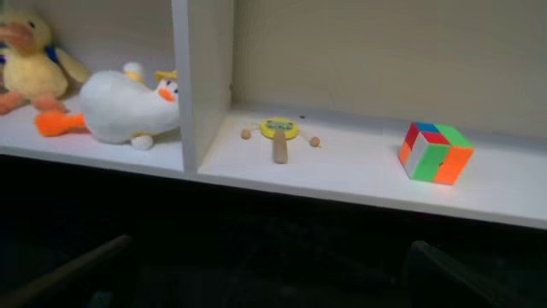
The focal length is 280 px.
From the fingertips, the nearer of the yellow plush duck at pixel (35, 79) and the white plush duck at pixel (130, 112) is the white plush duck.
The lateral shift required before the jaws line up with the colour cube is 16.9 cm to the right.
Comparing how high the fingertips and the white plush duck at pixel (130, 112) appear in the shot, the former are lower.
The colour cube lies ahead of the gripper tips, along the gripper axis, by 19.0 cm.
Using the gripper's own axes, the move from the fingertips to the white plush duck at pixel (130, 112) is 14.9 cm to the left, 2.2 cm down and 19.7 cm forward.
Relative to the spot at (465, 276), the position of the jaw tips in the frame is higher.
